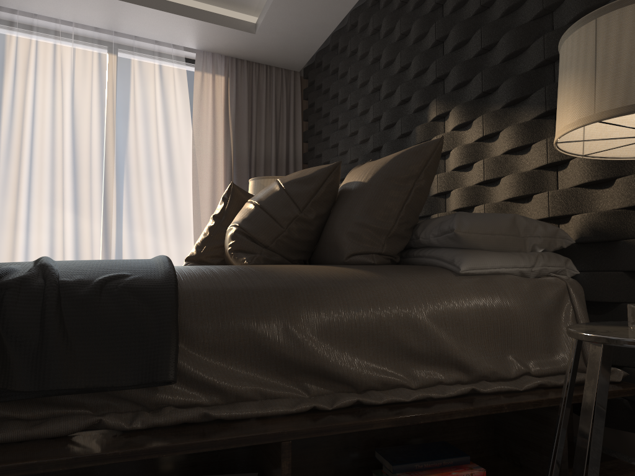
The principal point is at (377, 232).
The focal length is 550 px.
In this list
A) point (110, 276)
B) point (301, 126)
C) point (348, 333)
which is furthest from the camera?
point (301, 126)

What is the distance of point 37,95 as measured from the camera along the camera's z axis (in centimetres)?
397

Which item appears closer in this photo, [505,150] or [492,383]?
[492,383]

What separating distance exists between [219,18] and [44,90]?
1384 mm

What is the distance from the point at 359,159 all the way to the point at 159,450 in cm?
283

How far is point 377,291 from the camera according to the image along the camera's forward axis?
4.92 feet

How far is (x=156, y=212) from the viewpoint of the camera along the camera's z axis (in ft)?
14.4

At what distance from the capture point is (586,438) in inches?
40.7

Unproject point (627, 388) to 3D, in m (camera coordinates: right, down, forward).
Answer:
(0.72, 0.45, 1.56)

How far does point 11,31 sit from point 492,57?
3555 mm

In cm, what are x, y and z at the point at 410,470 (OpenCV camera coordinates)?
(8, 61, 139)

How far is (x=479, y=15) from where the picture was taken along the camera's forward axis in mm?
2519

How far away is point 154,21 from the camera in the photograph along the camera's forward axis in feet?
13.5

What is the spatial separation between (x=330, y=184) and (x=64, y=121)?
3.08 meters

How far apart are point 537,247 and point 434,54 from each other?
1446 millimetres

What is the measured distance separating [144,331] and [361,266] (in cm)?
72

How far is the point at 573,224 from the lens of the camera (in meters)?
1.93

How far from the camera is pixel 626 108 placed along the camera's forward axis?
38.9 inches

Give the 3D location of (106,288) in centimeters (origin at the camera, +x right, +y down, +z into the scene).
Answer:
(-61, 13, 122)

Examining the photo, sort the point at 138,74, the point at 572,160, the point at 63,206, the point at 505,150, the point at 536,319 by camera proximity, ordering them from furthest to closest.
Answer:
the point at 138,74
the point at 63,206
the point at 505,150
the point at 572,160
the point at 536,319

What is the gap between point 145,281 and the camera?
127 cm

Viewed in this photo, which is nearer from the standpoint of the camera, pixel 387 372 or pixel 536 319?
pixel 387 372

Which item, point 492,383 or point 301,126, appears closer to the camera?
point 492,383
